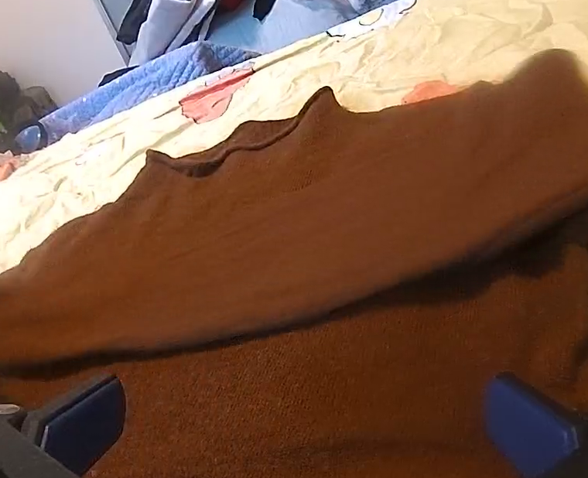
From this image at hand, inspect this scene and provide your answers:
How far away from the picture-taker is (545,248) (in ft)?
0.580

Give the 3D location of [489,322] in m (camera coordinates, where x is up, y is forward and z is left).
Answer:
(-0.025, 0.166, -0.059)

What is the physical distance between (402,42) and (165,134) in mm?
237

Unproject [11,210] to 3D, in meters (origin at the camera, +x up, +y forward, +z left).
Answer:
(0.032, 0.591, 0.316)

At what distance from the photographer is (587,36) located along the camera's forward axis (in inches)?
12.58

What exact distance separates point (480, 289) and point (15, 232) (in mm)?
450

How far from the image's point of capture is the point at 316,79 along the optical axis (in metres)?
0.484

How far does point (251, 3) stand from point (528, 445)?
1.990 m

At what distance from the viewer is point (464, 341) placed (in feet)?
0.542

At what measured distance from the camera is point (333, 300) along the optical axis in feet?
0.662

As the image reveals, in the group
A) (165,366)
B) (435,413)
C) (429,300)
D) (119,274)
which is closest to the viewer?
(435,413)

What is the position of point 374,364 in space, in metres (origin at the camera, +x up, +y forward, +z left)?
(-0.039, 0.174, -0.025)

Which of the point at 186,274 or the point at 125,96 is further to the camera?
the point at 125,96

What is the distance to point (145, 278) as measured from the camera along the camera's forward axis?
287 millimetres

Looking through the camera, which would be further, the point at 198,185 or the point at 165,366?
the point at 198,185

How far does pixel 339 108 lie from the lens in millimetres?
371

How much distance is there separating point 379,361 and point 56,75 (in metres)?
3.008

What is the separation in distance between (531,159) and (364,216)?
0.241 feet

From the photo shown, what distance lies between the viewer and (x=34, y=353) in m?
0.262

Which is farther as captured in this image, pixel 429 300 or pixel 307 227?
pixel 307 227

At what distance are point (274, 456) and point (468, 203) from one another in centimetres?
11.5

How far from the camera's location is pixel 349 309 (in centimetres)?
20.0

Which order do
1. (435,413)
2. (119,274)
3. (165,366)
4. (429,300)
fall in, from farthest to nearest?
(119,274), (165,366), (429,300), (435,413)
